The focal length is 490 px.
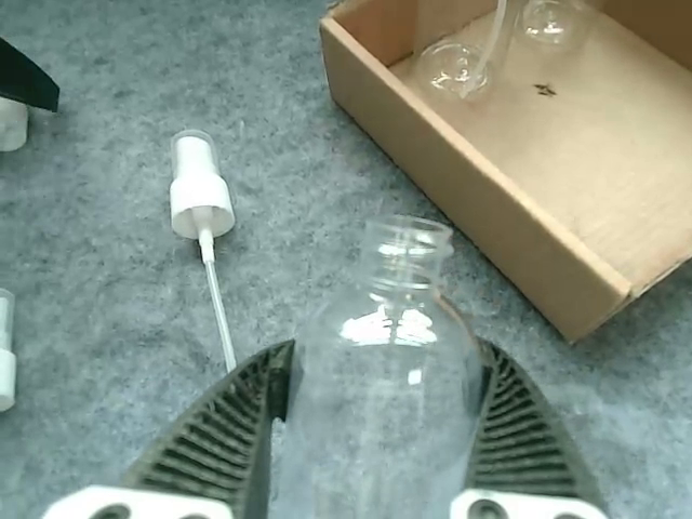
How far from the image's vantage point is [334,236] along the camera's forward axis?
7.71 inches

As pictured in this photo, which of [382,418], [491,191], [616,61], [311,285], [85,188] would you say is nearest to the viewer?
[382,418]

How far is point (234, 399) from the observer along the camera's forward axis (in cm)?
9.9

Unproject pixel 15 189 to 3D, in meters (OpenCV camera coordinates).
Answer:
(-0.147, -0.030, 0.209)

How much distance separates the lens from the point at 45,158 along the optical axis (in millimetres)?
216

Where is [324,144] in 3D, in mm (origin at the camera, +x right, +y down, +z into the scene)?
(-15, -52, 217)

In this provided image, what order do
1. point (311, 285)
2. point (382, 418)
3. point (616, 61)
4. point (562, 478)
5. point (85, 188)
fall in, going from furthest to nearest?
point (616, 61) → point (85, 188) → point (311, 285) → point (382, 418) → point (562, 478)

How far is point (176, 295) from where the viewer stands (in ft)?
0.610

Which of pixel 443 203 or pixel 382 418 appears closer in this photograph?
pixel 382 418

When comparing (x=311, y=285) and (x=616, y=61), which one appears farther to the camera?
(x=616, y=61)

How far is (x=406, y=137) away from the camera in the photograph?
0.610 ft

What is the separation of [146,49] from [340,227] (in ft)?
0.472

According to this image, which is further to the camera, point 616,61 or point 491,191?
point 616,61

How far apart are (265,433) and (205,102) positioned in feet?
0.587

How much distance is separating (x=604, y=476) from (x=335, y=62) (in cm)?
18.0

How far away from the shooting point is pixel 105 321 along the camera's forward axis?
0.182 meters

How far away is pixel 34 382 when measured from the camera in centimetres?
17.3

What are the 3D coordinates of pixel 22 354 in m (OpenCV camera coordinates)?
(-0.122, 0.034, 0.177)

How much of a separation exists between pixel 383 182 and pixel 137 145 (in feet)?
0.364

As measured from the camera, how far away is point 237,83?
23.4cm

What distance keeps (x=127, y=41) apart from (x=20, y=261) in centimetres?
12.5

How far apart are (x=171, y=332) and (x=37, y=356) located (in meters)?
0.048

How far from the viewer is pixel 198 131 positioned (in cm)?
21.9
